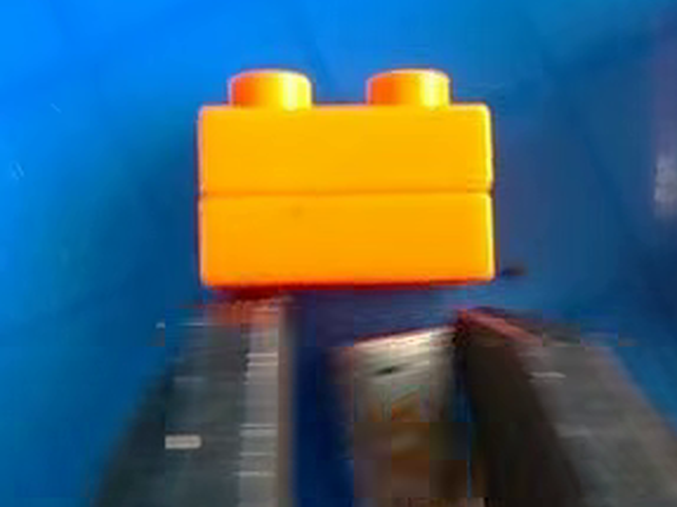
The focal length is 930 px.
The surface at x=477, y=74 — depth? No need to be exact.
115 mm

Depth reading at the surface at x=97, y=107? No need to be exact.
110 mm

Determine the distance from the surface at x=10, y=498 to the surface at x=152, y=100. No need to be exact.
49 mm

Give me the direct distance from the surface at x=225, y=196 to the surface at x=482, y=130. No need to be exact.
28 mm

Depth reading at the surface at x=251, y=60? No need to be exact.
113 mm

For this image, determine the depth of the surface at x=152, y=100. No need to be exact.
111 mm

